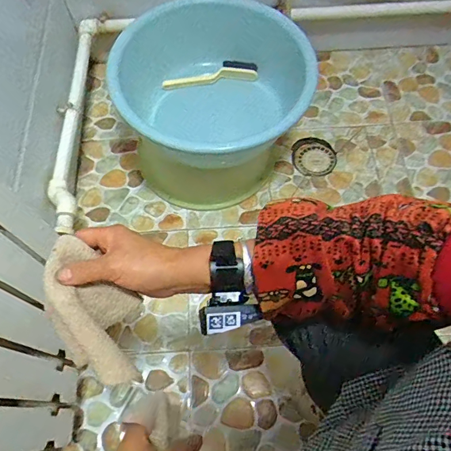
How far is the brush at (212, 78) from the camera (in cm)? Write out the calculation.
Edge pixels: (163, 81), (257, 71)
Actual span across the view ≈ 23.8 cm
Span in the image = √((257 − 163)² + (81 − 71)²) = 95 px
Focal length ≈ 410 px
Distance = focal length × actual span / span in the image = 410 × 23.8 / 95 = 102.7 cm
